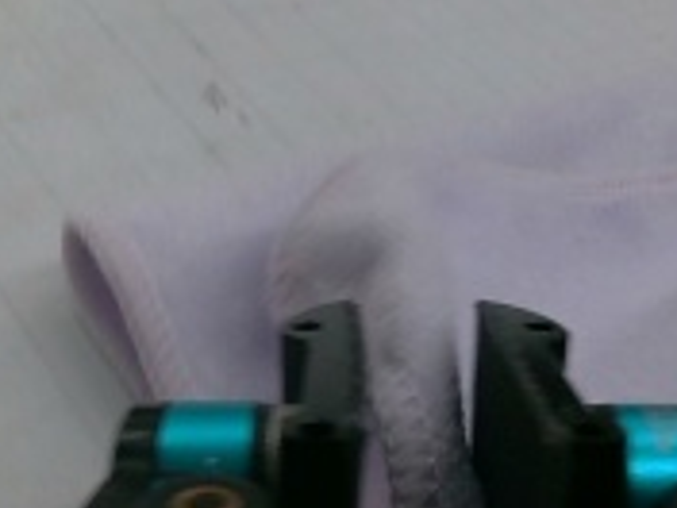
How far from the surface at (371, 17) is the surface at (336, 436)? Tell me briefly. roughly 20.4 cm
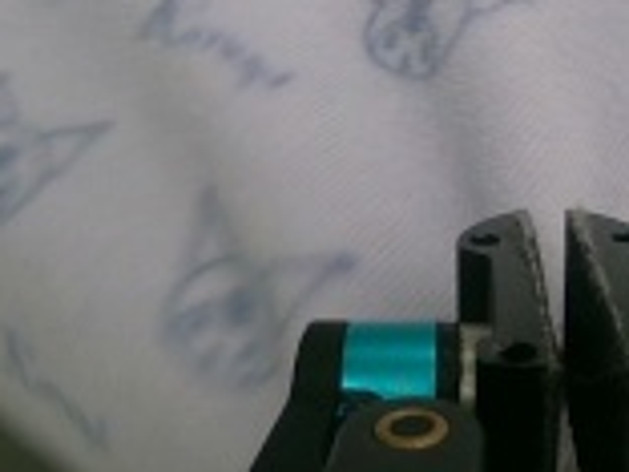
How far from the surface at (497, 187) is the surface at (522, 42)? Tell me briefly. roughly 2.4 cm
